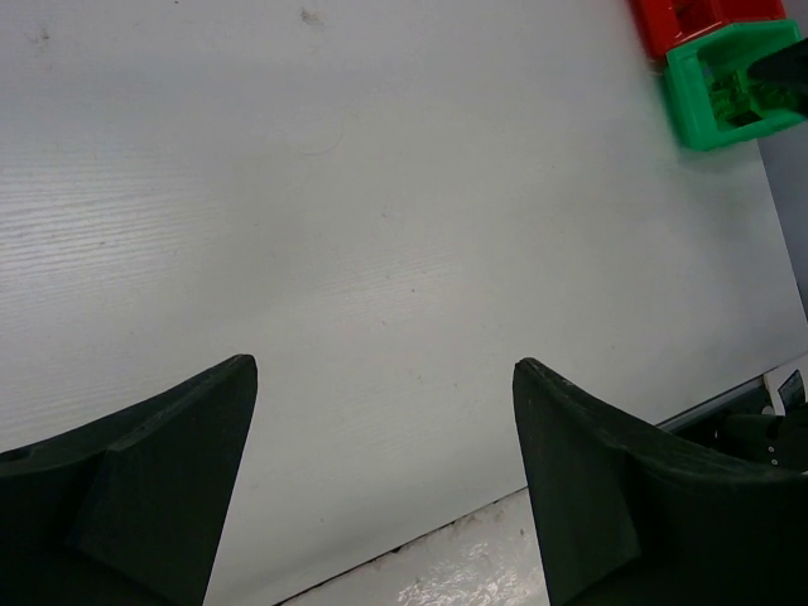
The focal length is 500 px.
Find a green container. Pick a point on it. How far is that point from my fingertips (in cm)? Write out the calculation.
Where the fingertips would meet: pixel (381, 366), depth ≈ 14.9 cm
Green container: pixel (722, 107), depth ≈ 60.5 cm
Forward = object depth - fingertip depth = 60.5 - 14.9 = 45.6 cm
Right of the fingertips ≈ 40.7 cm
Down from the fingertips ≈ -26.8 cm
Straight-line distance = sqrt(forward^2 + right^2 + down^2) = sqrt(45.6^2 + 40.7^2 + (-26.8)^2) = 66.7 cm
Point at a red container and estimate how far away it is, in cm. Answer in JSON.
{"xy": [672, 24], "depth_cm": 55.5}
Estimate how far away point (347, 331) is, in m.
0.388
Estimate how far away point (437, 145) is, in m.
0.447
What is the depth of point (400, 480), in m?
0.389
